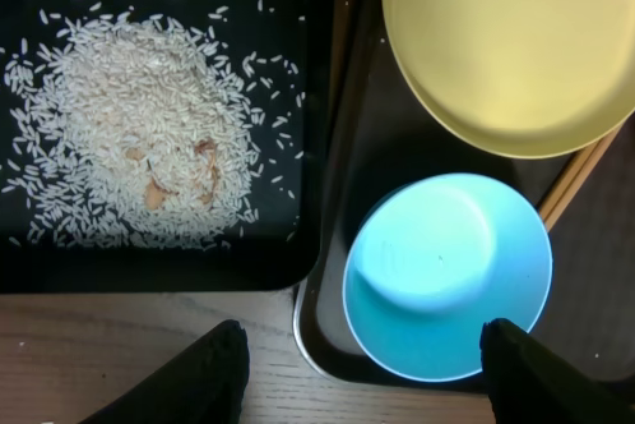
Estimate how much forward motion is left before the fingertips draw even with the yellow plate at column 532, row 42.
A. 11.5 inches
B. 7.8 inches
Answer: B
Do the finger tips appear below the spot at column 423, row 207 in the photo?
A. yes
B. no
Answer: A
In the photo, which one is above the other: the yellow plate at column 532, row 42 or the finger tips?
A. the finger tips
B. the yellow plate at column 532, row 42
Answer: B
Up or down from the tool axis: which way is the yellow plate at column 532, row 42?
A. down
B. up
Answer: B
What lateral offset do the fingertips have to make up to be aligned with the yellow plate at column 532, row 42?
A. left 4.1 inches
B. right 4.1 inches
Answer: B
